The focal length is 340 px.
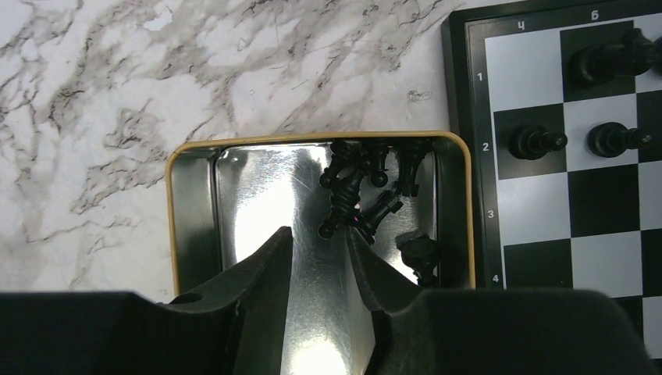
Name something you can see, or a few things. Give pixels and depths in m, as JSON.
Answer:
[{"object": "black-and-white checkered board", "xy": [546, 195], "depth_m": 0.157}]

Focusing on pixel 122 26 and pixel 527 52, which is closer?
pixel 527 52

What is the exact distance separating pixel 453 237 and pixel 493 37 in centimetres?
9.1

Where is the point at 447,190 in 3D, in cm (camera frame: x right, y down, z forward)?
(5.4, -0.1, 16.0)

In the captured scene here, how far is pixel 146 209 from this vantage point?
0.598 feet

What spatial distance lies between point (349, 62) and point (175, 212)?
4.26 inches

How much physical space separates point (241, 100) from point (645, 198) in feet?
0.65

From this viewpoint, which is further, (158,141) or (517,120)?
(158,141)

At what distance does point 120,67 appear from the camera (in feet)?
0.57

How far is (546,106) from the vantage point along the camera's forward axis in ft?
0.50

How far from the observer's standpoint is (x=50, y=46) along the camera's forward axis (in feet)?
0.57

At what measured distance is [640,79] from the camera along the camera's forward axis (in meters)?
0.15

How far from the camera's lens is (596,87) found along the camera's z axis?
151 mm

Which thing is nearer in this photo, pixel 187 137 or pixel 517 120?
pixel 517 120

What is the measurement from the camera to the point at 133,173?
0.18 meters

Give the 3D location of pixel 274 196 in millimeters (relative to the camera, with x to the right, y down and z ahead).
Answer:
(-31, 3, 177)

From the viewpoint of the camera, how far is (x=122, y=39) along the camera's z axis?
6.80 inches

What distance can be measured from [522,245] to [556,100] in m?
0.07
